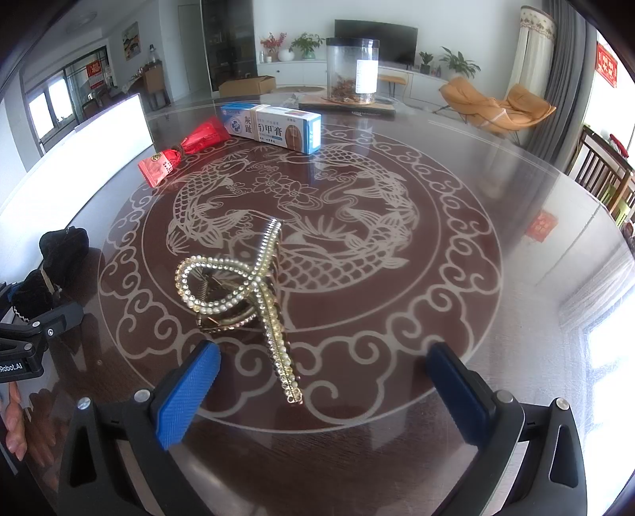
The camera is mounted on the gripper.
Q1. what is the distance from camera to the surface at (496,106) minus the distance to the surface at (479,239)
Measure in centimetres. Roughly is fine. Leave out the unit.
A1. 84

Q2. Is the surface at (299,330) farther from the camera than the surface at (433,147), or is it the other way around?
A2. surface at (433,147)

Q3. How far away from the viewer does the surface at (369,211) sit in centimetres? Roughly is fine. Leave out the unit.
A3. 18

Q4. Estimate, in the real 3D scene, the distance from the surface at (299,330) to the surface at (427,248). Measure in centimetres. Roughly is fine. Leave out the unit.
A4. 10

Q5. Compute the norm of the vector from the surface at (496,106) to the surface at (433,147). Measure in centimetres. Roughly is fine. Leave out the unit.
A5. 156

